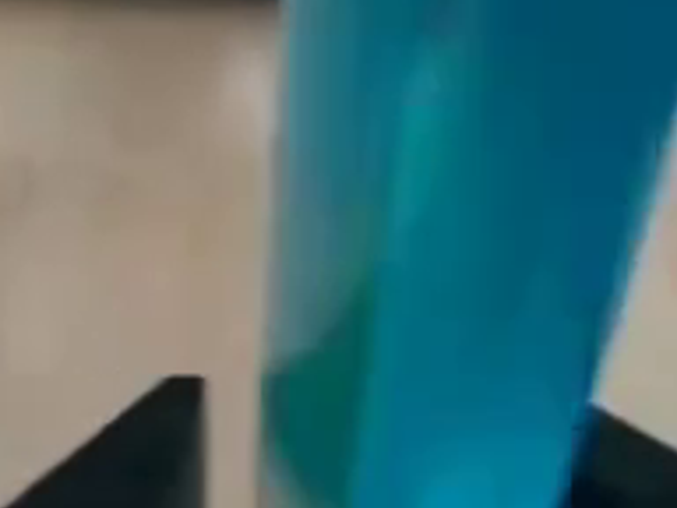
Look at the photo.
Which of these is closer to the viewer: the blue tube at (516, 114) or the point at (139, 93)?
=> the blue tube at (516, 114)
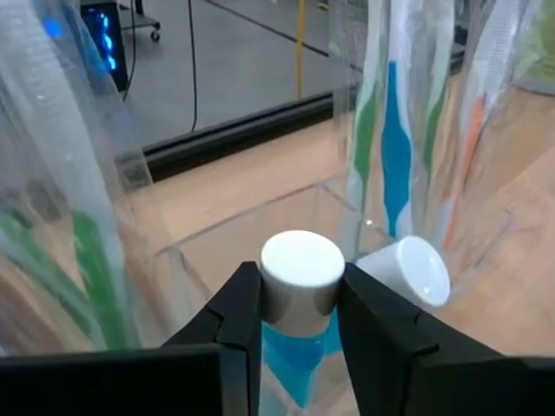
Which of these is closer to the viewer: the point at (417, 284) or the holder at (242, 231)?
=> the point at (417, 284)
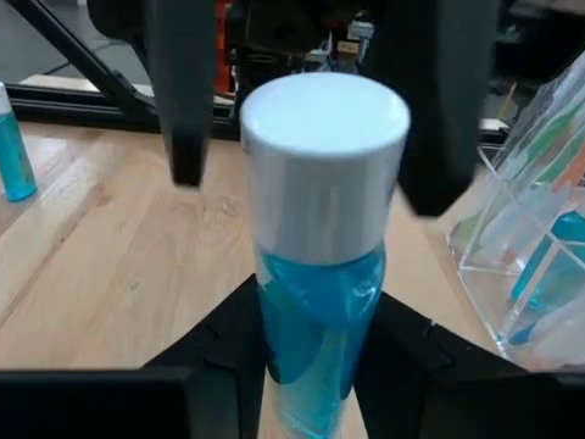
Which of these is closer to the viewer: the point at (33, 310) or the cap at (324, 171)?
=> the cap at (324, 171)
